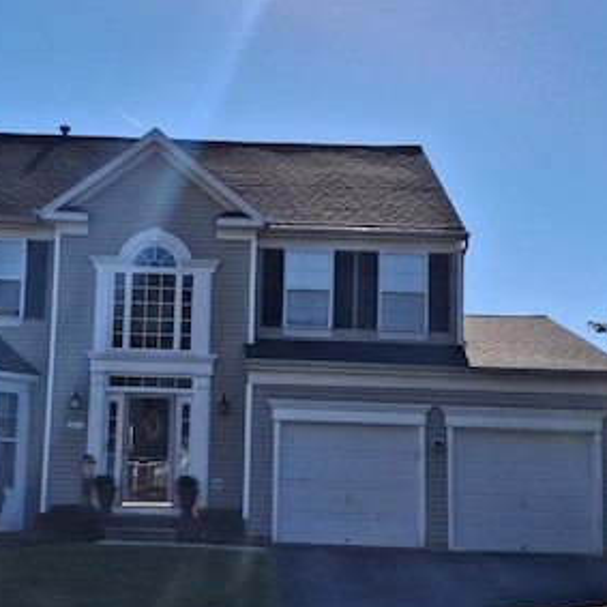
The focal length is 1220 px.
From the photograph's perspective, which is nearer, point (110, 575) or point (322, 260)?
point (110, 575)

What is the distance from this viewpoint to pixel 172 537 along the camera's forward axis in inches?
854

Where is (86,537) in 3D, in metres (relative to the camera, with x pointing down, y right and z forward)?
(4.08, -3.78, 20.95)

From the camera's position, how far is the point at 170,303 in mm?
23285

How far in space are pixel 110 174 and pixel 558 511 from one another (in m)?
10.6

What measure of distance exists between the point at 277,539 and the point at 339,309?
4.69 metres

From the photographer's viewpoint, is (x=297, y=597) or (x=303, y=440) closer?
(x=297, y=597)

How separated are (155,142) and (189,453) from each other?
6.13 metres

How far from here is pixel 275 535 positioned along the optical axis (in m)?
22.4

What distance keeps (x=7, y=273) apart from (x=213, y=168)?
5300 millimetres

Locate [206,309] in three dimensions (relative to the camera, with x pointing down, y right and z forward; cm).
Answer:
(12, -186, 2324)

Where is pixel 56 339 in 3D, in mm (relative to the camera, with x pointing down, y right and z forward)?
(697, -4715, 22941)

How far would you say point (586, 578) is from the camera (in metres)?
19.1

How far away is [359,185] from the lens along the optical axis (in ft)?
85.0

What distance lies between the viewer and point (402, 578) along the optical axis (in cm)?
1845

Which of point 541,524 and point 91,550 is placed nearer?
point 91,550

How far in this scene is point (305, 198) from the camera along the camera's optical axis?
83.1ft

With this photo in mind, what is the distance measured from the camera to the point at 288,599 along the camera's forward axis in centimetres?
1654

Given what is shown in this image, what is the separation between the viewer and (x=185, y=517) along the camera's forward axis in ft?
71.7

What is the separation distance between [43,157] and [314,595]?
13.2 meters

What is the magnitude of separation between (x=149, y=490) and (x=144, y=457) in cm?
70
